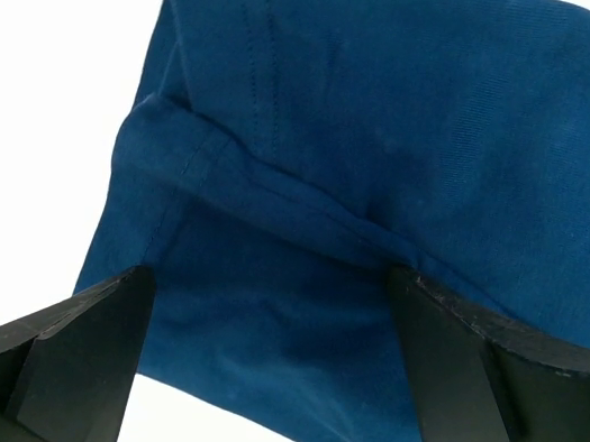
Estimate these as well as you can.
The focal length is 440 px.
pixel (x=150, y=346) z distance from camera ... 6 inches
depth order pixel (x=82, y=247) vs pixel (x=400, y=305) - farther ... Pixel (x=82, y=247)
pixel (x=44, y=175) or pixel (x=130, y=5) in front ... Pixel (x=130, y=5)
